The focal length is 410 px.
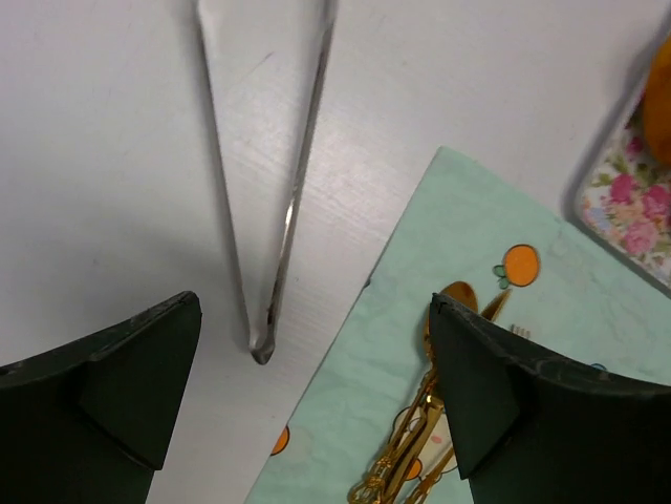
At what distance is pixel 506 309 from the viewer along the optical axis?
1.088 ft

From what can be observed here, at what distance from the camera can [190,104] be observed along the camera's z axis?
25.8 centimetres

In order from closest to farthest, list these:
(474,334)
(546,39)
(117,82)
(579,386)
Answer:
(579,386)
(474,334)
(117,82)
(546,39)

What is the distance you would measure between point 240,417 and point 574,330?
0.933 feet

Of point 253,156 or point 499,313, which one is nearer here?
point 253,156

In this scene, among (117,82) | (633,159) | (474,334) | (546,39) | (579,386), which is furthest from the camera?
(633,159)

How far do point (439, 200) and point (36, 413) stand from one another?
0.919 ft

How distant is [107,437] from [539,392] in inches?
3.47

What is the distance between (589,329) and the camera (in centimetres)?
35.4

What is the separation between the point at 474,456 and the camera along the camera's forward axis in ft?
0.34

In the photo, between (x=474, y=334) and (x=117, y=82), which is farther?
(x=117, y=82)

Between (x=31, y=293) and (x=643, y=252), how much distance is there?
1.549 ft

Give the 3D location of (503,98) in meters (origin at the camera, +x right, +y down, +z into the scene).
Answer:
(0.132, -0.118, 0.306)

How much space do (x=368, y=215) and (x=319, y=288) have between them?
62mm

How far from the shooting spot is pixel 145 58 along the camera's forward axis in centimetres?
24.8

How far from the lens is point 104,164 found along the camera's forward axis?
25.2 cm

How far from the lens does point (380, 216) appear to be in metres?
0.30

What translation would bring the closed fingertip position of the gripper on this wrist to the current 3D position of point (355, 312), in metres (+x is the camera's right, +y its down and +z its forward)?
(0.026, 0.025, 0.153)

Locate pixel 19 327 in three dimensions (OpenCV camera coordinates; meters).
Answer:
(-0.192, 0.044, 0.254)

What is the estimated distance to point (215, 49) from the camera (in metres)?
0.26

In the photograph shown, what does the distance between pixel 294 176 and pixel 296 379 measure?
145 mm

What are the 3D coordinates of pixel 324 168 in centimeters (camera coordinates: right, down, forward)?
(-0.2, -6.0, 28.3)

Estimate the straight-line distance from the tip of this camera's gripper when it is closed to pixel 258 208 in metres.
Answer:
0.14

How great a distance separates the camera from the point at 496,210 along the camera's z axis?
317 mm

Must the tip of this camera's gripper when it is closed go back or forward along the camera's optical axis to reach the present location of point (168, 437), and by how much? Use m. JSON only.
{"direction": "back", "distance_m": 0.026}

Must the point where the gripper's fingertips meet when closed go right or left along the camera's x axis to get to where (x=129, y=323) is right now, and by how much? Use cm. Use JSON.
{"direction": "left", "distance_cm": 4.8}
